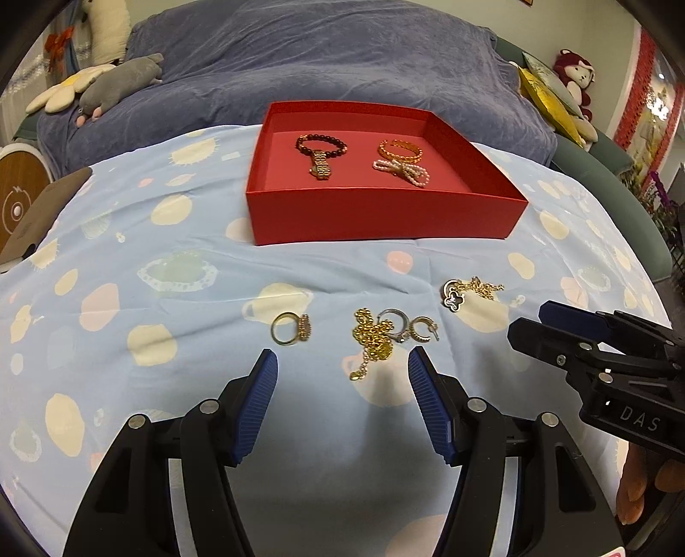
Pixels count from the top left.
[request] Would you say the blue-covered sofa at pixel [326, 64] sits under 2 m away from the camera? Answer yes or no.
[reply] Yes.
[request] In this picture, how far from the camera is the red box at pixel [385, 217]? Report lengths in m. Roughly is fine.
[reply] 0.19
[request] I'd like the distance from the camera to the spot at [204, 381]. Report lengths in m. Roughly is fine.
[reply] 0.13
